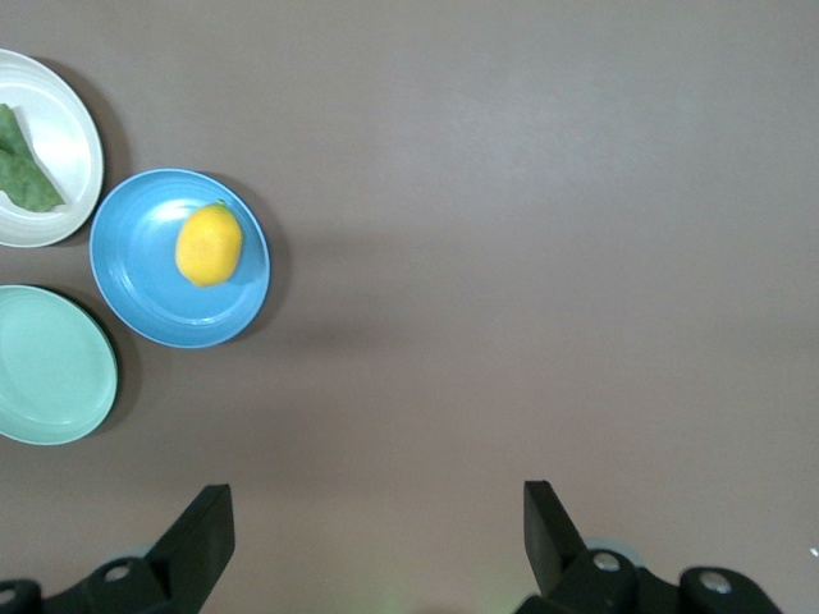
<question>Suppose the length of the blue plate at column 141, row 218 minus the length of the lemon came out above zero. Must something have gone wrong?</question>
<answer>no</answer>
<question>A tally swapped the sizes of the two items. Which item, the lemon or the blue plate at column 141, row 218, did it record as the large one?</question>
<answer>the lemon</answer>
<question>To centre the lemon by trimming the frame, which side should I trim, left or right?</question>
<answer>right</answer>
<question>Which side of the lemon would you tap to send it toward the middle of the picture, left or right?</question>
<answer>left</answer>
